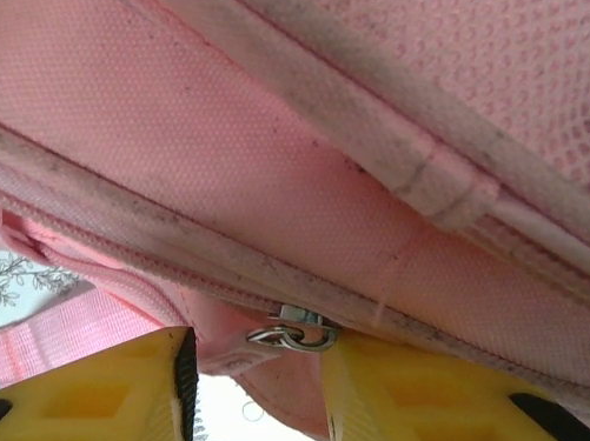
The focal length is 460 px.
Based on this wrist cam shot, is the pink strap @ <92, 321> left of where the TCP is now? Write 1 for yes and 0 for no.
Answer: 1
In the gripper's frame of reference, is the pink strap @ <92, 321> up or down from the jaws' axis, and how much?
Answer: Down: 0.07 metres.
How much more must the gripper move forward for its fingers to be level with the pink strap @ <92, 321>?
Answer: About 0.08 metres.
